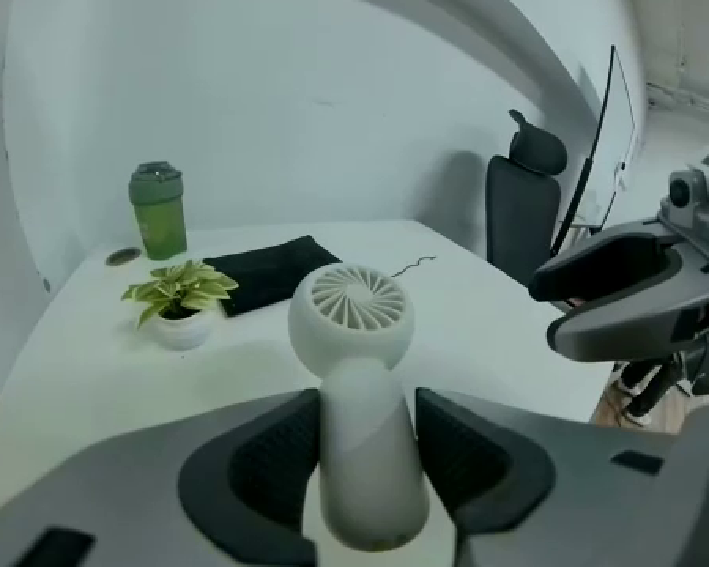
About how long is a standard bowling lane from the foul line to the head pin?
It is about 18.3 metres, or 60 feet, long.
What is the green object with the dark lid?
A shaker bottle
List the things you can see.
Handheld fan, potted plant, green bottle, black cloth, table, office chair, robot grippers
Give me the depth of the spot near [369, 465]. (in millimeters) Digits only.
75
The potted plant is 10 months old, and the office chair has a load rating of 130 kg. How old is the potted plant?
10 months
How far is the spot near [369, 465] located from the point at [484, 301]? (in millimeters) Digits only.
348
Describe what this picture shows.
A robot gripper holds a small white handheld fan over a white table with a potted plant, a green bottle and a black cloth, with an office chair behind.
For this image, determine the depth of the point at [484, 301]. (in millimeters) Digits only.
354
